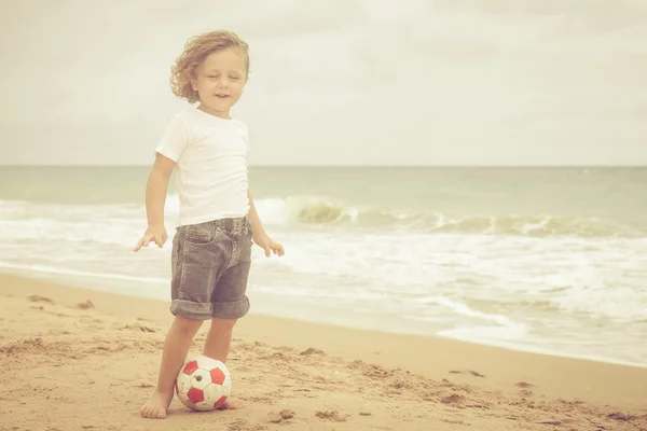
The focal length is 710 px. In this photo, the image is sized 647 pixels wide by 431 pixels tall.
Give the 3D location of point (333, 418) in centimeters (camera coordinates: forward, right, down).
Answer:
(339, 5, 96)

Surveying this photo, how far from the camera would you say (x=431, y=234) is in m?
16.1

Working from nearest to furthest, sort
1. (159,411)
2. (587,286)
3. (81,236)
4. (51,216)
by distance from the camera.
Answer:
(159,411) → (587,286) → (81,236) → (51,216)

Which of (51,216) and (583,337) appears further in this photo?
(51,216)

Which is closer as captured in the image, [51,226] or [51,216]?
[51,226]

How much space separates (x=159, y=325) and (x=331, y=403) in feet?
9.24

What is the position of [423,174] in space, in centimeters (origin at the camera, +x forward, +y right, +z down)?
(5134, 717, -299)

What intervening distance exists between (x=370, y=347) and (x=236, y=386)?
6.47 feet

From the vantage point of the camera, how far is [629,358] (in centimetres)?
561

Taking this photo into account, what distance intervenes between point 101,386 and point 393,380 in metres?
1.83

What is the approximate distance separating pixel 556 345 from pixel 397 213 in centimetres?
1428

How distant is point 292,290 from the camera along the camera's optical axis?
324 inches

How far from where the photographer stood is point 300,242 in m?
13.2

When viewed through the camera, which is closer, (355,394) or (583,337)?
(355,394)

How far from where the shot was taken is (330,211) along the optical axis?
20.8 metres

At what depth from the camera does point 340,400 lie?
3.78 m

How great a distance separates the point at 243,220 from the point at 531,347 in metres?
3.46

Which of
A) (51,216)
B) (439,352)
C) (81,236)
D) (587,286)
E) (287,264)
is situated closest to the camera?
(439,352)

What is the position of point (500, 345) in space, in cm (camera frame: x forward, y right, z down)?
(597, 148, 109)

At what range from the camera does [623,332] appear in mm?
6375

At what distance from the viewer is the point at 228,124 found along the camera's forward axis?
133 inches

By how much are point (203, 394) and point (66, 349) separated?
1698 millimetres

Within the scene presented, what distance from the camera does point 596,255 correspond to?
11.0m
